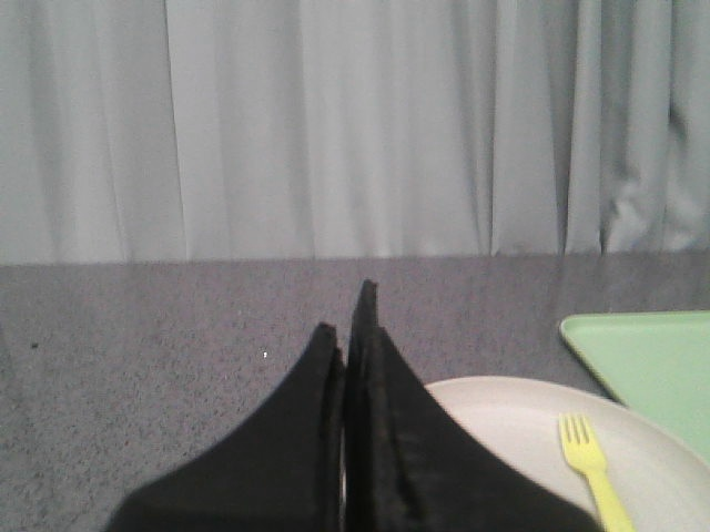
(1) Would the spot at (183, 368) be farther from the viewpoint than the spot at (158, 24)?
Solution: No
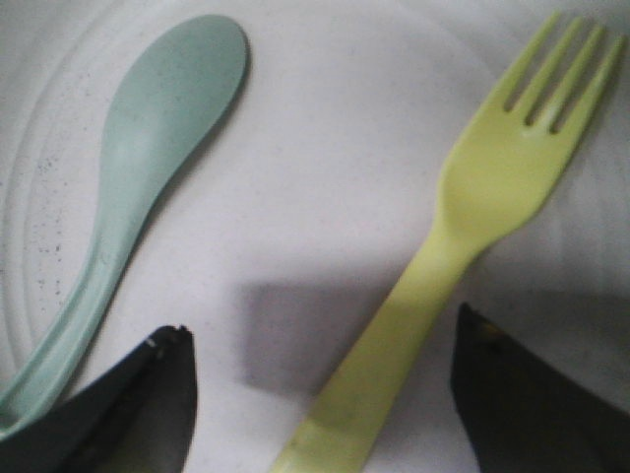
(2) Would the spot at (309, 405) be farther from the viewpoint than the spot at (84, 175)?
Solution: No
